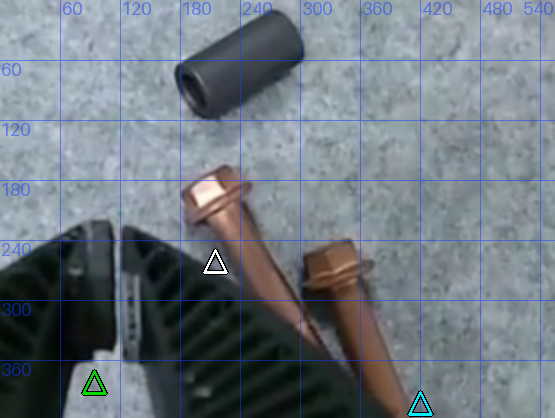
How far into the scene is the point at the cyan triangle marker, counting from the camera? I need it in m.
Approximately 0.245 metres.

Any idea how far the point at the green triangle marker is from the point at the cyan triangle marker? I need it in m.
Approximately 0.086 metres.

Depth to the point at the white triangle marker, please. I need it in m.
Approximately 0.236 metres.

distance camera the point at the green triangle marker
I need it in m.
Approximately 0.222 metres.

